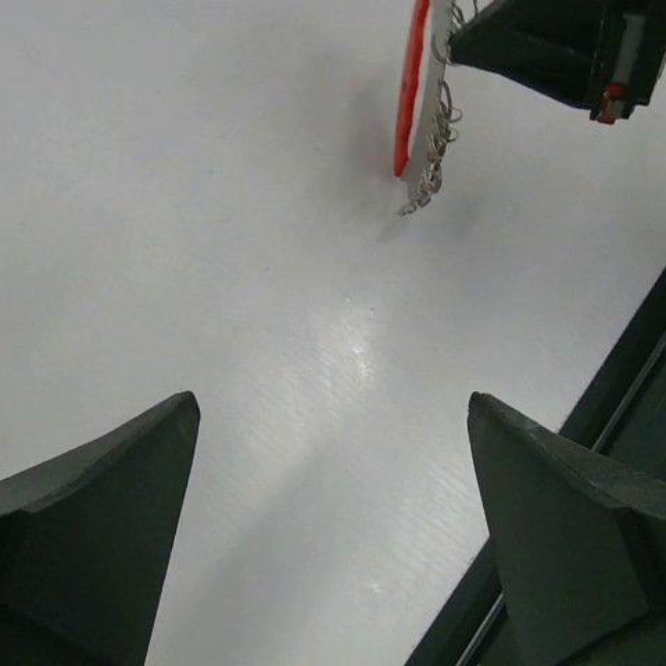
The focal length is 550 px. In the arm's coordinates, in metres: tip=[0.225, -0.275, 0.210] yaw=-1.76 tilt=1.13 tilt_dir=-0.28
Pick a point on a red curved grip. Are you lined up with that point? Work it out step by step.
Red curved grip: at (404, 107)
Going straight down, the gripper lands at: (274, 441)
Offset right in the image: about 0.079 m
Offset up in the image: about 0.223 m
Image right, in the arm's axes = (cos(yaw), sin(yaw)) = (cos(-1.76), sin(-1.76)) = (-0.188, -0.982)
Image up, in the arm's axes = (-sin(yaw), cos(yaw)) = (0.982, -0.188)
Move = offset right * image right + offset up * image up = 0.079 * (-0.188, -0.982) + 0.223 * (0.982, -0.188) = (0.204, -0.120) m
Goal = tip + move = (0.225, -0.275) + (0.204, -0.120) = (0.429, -0.395) m
Length of the move = sqrt(0.204^2 + (-0.120)^2) = 0.237 m
Lined up (within 0.02 m)? 0.237 >= 0.02, so no
